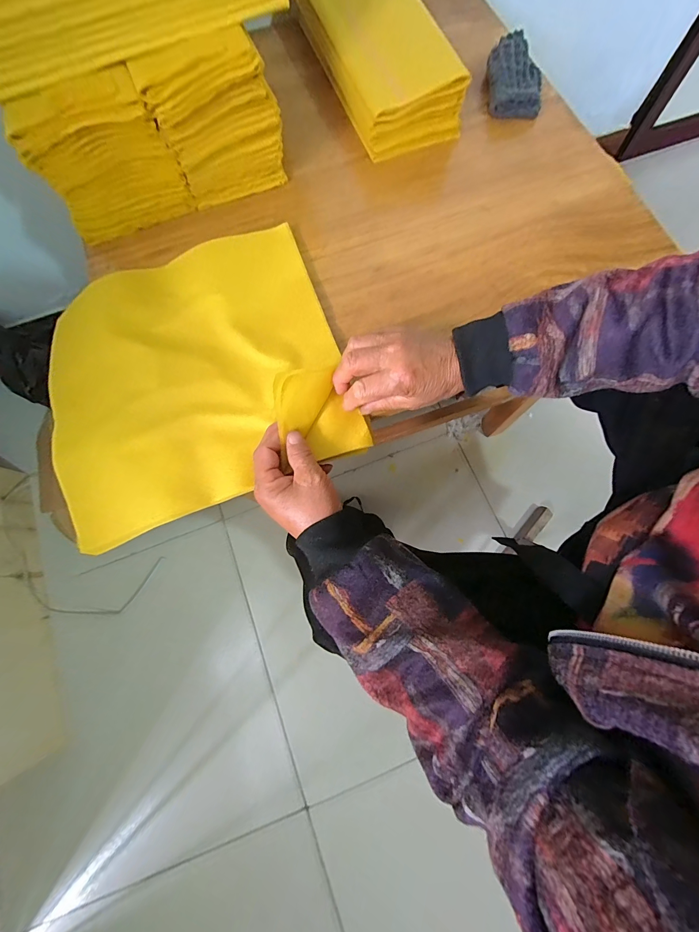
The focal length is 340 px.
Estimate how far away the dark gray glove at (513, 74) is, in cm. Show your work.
Edge pixels: (516, 30), (515, 119)
Physical span ≈ 11.9 cm
Apparent span = sqrt((516 - 515)^2 + (119 - 30)^2) = 89 px
Distance = focal length * physical span / apparent span = 340 * 11.9 / 89 = 45.5 cm
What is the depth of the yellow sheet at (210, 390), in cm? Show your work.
Edge pixels: (52, 464), (339, 350)
Physical span ≈ 31.5 cm
Apparent span = sqrt((339 - 52)^2 + (464 - 350)^2) = 309 px
Distance = focal length * physical span / apparent span = 340 * 31.5 / 309 = 34.7 cm
